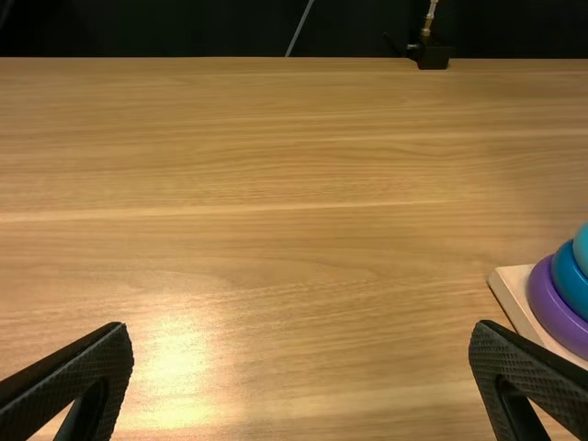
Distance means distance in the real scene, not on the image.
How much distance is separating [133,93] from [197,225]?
27.1 centimetres

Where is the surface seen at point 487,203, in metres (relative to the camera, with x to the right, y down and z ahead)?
(0.174, -0.014, 0.327)

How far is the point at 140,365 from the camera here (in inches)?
8.22

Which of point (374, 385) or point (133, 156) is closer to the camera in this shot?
point (374, 385)

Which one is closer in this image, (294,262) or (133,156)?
(294,262)

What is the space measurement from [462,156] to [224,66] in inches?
14.18

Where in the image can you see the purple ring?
[556, 313]

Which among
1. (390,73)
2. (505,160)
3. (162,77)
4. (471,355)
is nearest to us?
(471,355)

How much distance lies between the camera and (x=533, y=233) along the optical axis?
300mm

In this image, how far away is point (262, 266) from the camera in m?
0.265

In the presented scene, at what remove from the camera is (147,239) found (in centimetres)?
28.0

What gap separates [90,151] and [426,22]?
510 millimetres

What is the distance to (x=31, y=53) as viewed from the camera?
1.798 ft

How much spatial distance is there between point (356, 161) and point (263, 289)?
0.180m

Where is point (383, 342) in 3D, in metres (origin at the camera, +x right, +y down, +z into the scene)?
(0.054, 0.078, 0.225)

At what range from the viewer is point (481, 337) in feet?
0.253

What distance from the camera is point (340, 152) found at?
37.9 cm

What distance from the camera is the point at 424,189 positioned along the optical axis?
0.338 m
